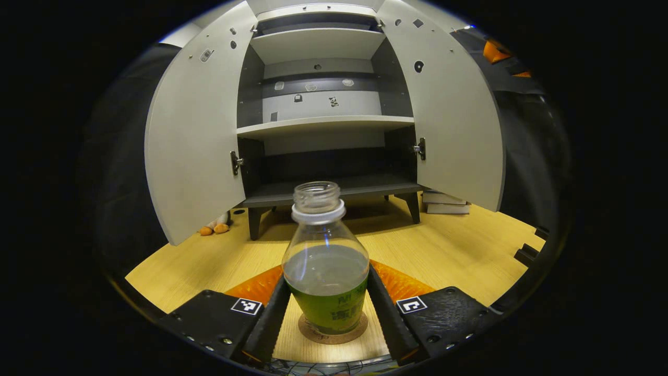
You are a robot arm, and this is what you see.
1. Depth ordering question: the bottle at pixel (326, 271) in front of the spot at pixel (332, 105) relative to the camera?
Yep.
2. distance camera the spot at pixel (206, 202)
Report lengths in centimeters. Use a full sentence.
The spot at pixel (206, 202) lies at roughly 22.2cm from the camera.
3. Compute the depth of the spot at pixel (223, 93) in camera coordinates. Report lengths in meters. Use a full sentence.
From the lens, the spot at pixel (223, 93) is about 0.239m away.
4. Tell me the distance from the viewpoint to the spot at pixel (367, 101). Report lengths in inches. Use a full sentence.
Relative to the camera, the spot at pixel (367, 101) sits at a depth of 22.5in.
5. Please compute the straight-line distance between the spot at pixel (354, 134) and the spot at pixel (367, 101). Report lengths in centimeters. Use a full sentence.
Between the spot at pixel (354, 134) and the spot at pixel (367, 101), the distance is 18.5cm.
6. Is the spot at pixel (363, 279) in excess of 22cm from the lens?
Nope.
